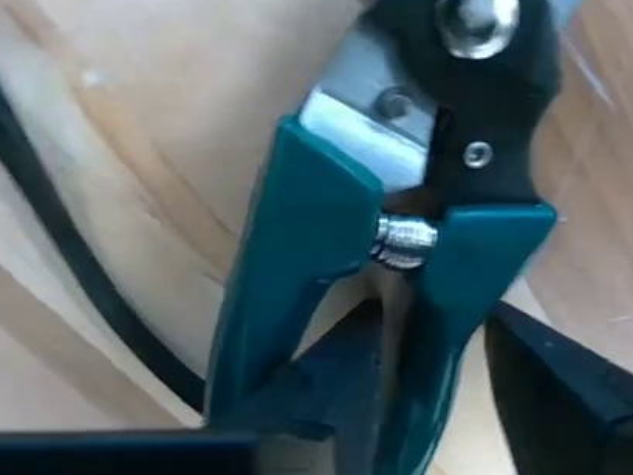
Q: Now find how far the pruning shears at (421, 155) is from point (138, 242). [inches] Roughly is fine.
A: 2 inches
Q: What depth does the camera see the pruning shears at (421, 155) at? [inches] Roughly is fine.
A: 3 inches
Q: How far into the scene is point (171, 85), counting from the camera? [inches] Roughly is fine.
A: 3 inches
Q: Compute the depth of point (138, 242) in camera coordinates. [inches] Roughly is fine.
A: 4 inches
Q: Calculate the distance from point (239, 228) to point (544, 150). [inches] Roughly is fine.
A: 2 inches
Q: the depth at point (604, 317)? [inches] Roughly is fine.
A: 4 inches
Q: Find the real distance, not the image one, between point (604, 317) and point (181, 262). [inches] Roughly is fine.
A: 4 inches
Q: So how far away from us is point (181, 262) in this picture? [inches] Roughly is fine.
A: 4 inches
